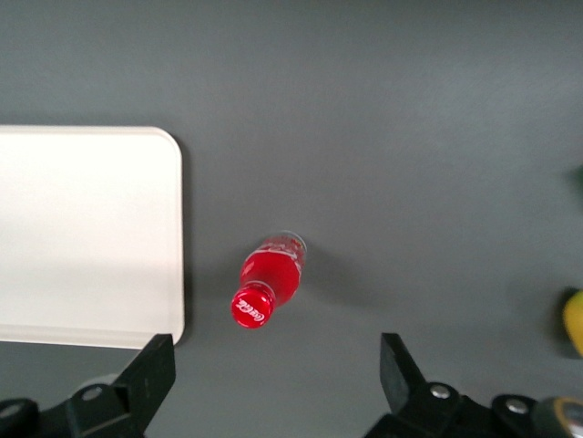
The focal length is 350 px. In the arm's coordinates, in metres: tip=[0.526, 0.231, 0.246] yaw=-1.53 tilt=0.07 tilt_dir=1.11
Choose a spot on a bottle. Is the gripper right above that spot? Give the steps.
Bottle: at (270, 276)
Where the gripper would land: (297, 261)
Error right in the picture ≈ -0.018 m
Error up in the picture ≈ -0.001 m
Picture right, in the arm's axes = (cos(yaw), sin(yaw)) = (cos(-1.53), sin(-1.53)) = (0.041, -0.999)
Picture up, in the arm's axes = (-sin(yaw), cos(yaw)) = (0.999, 0.041)
Move = error right * picture right + error up * picture up = -0.018 * (0.041, -0.999) + (-0.001) * (0.999, 0.041) = (-0.002, 0.018) m
New position = tip + move = (0.526, 0.231) + (-0.002, 0.018) = (0.524, 0.249) m
Length of the move = sqrt((-0.002)^2 + 0.018^2) = 0.018 m
Lined up (within 0.02 m)? 0.018 < 0.02, so yes
